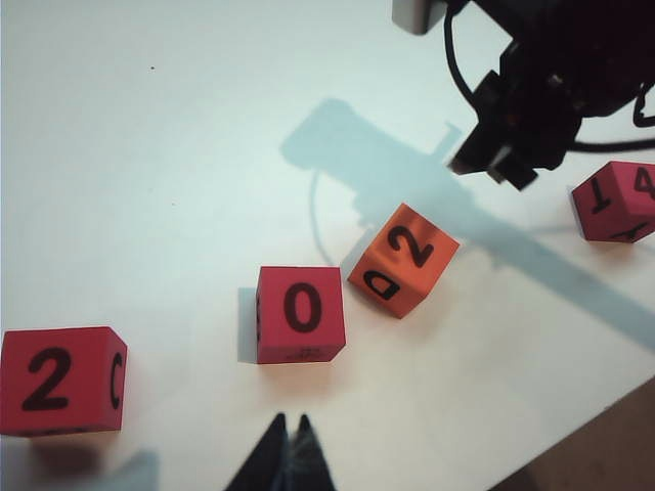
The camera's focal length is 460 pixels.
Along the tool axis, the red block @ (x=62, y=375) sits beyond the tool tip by 11.2 cm.
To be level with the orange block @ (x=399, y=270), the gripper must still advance 19.3 cm.
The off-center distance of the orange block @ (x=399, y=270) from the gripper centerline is 4.9 cm to the right.
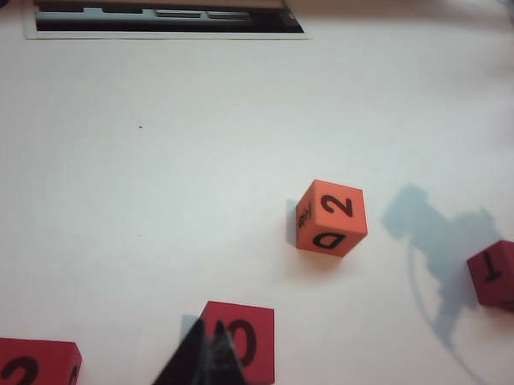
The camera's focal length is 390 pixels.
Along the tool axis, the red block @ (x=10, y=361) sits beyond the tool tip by 8.5 cm.
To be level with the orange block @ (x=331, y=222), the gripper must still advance 22.4 cm.
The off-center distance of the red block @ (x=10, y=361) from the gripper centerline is 13.2 cm to the left.
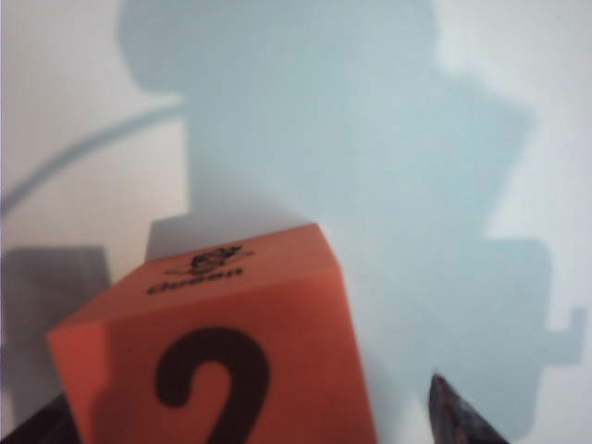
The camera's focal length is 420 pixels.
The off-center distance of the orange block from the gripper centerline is 0.4 cm to the left.
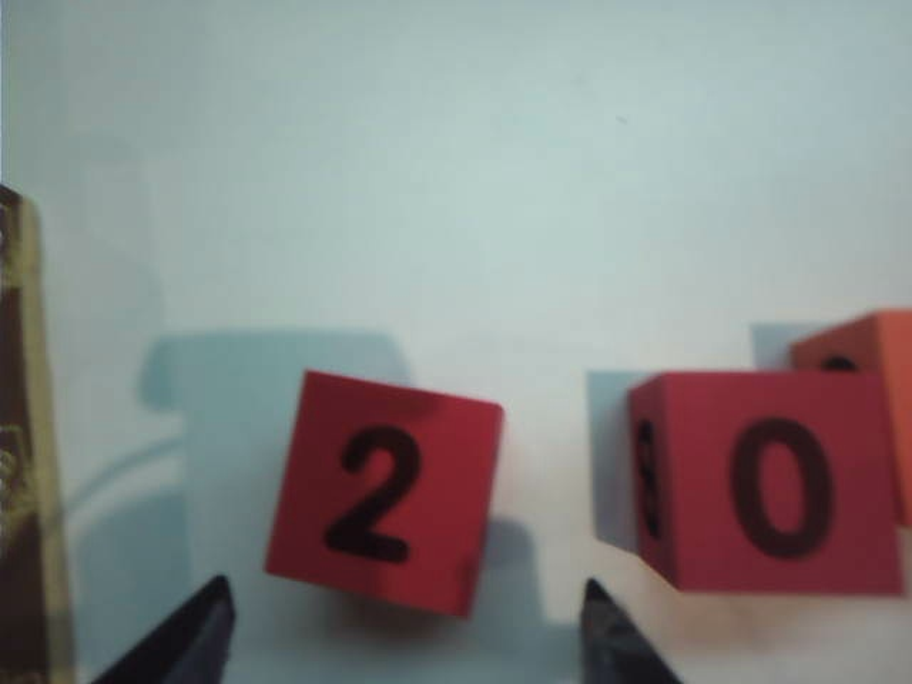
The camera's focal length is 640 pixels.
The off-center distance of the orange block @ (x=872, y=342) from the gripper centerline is 10.6 cm to the right.
